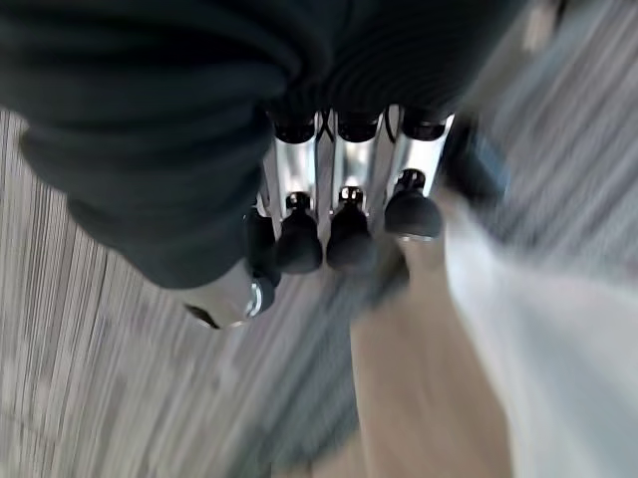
Looking through the camera, pixel (258, 107) is about 6.6 centimetres away.
Pixel (255, 43) is at a depth of 5.2 centimetres.
Pixel (78, 284) sits 74.2 centimetres from the camera.
From the lens, pixel (441, 87) is about 7.6 centimetres away.
In this image, the depth of pixel (217, 306) is roughly 10.1 centimetres.
In camera coordinates, pixel (46, 181) has a depth of 6.5 centimetres.
Pixel (195, 215) sits 7.3 centimetres from the camera.
